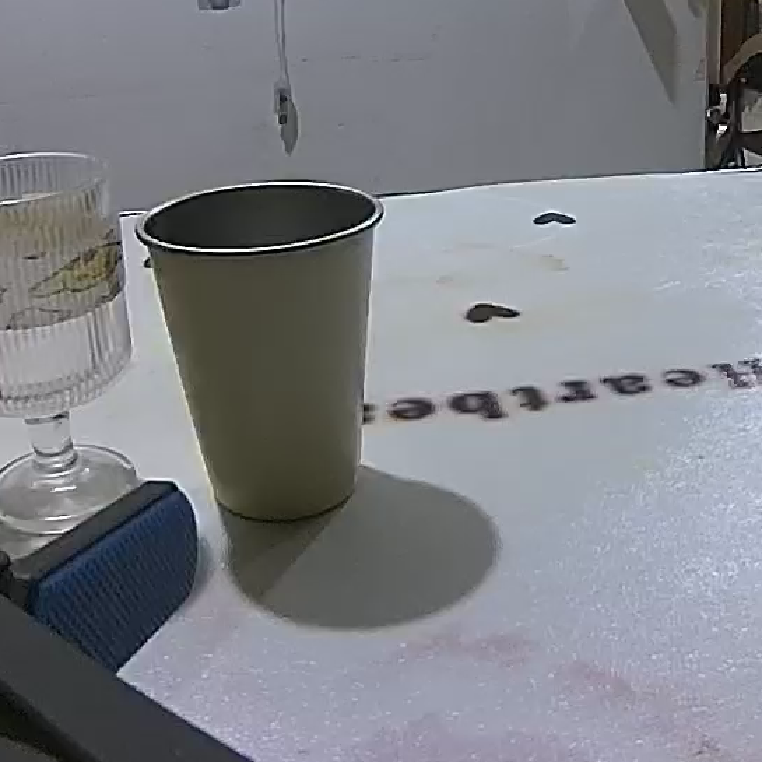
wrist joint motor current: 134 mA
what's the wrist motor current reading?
The wrist joint motor current reads 134 mA.
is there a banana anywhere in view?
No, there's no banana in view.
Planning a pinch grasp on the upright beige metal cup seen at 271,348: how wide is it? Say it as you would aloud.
Sixty-seven millimetres.
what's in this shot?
A cup and a ribbed, stemmed glass stand on a white printed surface, with part of a blue and black gripper at the lower left.
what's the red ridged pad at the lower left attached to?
It's blue, not red, and attached to a dark gripper part.
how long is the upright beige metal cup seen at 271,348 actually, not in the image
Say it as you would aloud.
One hundred twenty-one millimetres.
